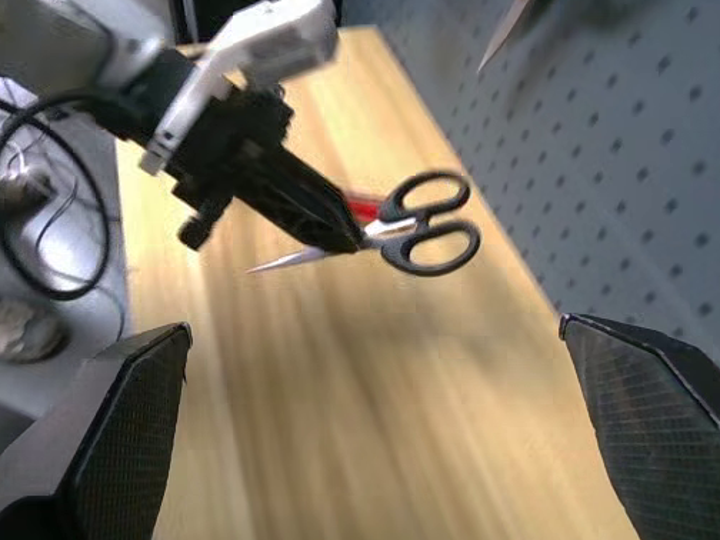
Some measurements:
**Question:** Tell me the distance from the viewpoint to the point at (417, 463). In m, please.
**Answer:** 0.32 m.

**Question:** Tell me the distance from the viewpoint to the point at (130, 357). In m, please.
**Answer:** 0.08 m.

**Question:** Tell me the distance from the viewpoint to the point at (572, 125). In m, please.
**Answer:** 0.34 m.

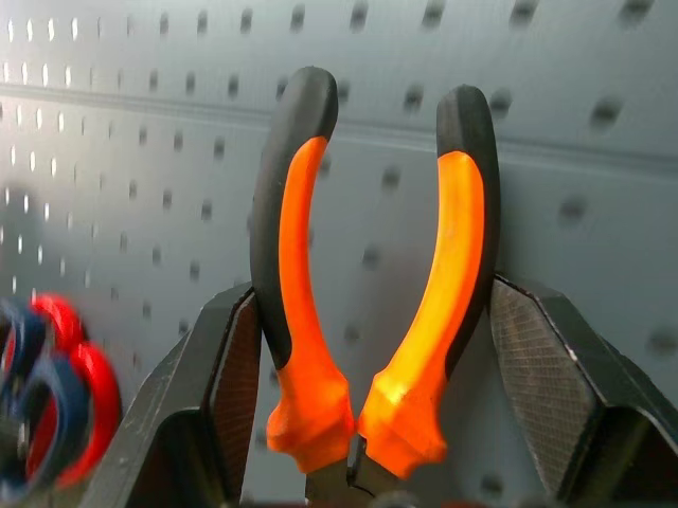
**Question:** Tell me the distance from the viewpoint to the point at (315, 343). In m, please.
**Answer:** 0.09 m.

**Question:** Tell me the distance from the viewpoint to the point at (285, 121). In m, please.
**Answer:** 0.08 m.

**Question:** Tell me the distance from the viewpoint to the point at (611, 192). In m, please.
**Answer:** 0.10 m.

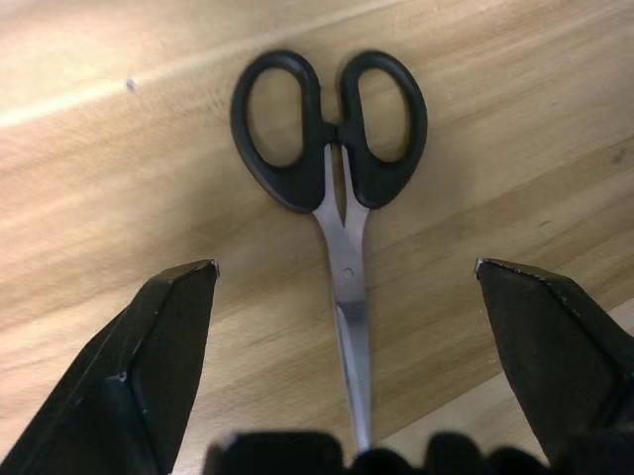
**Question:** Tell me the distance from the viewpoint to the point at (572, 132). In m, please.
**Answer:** 0.15 m.

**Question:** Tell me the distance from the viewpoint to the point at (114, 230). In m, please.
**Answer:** 0.12 m.

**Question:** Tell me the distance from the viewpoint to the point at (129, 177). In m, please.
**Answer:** 0.12 m.

